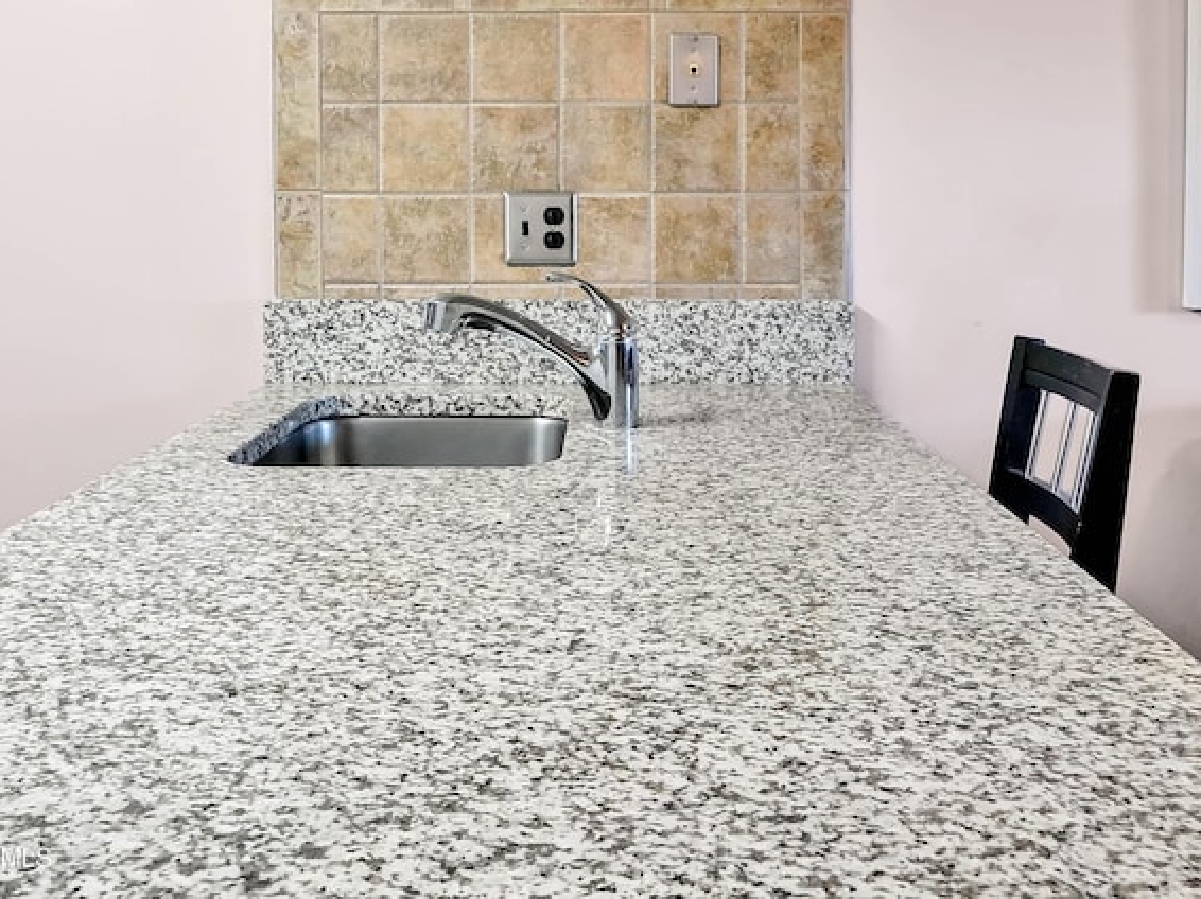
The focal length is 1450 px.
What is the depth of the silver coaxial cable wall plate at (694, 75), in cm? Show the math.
Edge pixels: (694, 33), (694, 107)
True size ≈ 10.1 cm
Size in the image = 107 - 33 = 74 px
Depth = focal length × true size / size in the image = 1450 × 10.1 / 74 = 197.9 cm
